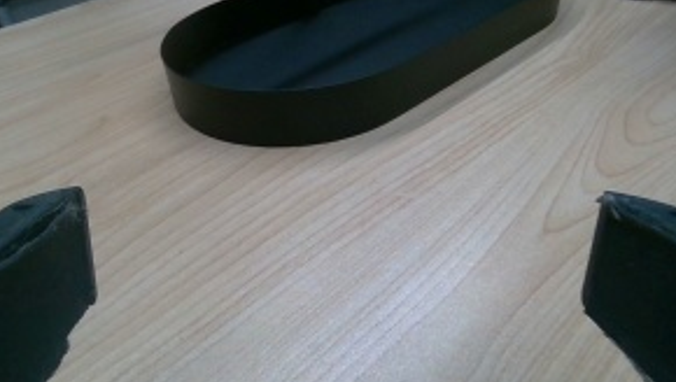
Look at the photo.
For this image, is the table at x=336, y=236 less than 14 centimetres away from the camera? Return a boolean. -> false
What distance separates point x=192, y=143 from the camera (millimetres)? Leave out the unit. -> 256
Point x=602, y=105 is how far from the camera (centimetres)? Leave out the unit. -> 26.1
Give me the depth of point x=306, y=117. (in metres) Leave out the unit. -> 0.237
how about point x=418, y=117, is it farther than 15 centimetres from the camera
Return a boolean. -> true
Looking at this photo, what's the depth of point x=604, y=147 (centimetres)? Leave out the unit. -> 23.3
